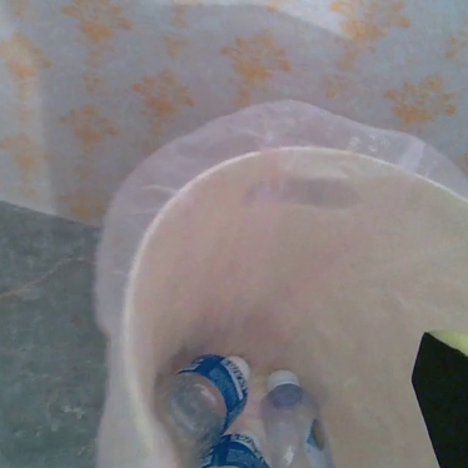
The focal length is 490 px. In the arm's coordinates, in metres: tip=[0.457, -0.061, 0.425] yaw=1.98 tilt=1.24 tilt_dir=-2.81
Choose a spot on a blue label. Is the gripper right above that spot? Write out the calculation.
Blue label: pixel (219, 369)
Where the gripper would land: below the image
Offset right in the image ≈ 0.113 m
Offset up in the image ≈ 0.148 m
Image right, in the arm's axes = (cos(yaw), sin(yaw)) = (cos(1.98), sin(1.98)) = (-0.398, 0.917)
Image up, in the arm's axes = (-sin(yaw), cos(yaw)) = (-0.917, -0.398)
Move = offset right × image right + offset up × image up = 0.113 × (-0.398, 0.917) + 0.148 × (-0.917, -0.398) = (-0.181, 0.045) m
Target = tip + move = (0.457, -0.061) + (-0.181, 0.045) = (0.276, -0.016) m
Length of the move = √((-0.181)² + 0.045²) = 0.187 m
Lined up (within 0.02 m)? 0.187 ≥ 0.02, so no
